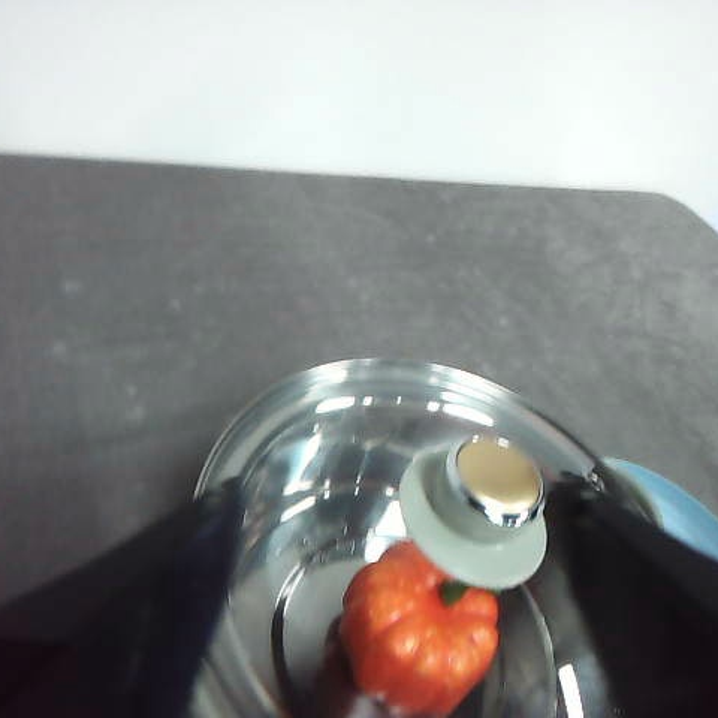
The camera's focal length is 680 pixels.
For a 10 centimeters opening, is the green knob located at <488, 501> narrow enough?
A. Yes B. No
A.
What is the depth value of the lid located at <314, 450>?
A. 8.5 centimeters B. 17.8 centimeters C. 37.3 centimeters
C.
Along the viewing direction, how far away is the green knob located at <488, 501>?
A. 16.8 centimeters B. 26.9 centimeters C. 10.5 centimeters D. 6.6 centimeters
B.
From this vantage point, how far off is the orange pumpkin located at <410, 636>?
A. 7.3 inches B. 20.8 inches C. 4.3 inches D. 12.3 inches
D.
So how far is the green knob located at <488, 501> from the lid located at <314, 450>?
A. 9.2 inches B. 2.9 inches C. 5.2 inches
C.
